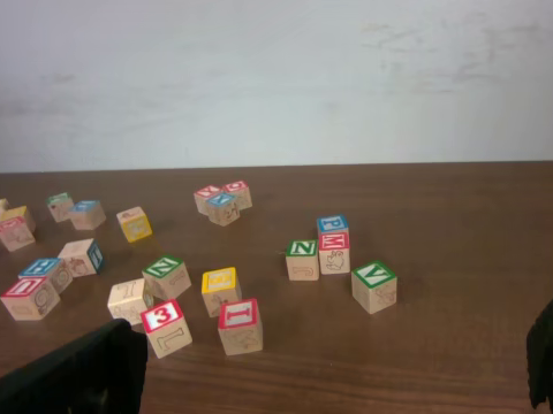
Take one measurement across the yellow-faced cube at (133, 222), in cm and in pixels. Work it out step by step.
Physical span ~ 4.0 cm
Opposite edges: (129, 210), (140, 239)
Apparent span = sqrt((140 - 129)**2 + (239 - 210)**2) = 31 px
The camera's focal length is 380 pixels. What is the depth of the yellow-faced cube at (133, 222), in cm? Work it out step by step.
Distance from the camera = focal length * physical span / apparent span = 380 * 4.0 / 31 = 49.0 cm
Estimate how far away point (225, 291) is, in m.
0.34
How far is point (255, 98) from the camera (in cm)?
59.8
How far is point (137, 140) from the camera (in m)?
0.67
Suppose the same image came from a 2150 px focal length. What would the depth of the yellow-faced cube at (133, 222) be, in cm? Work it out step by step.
Distance from the camera = focal length * physical span / apparent span = 2150 * 4.0 / 31 = 277.4 cm
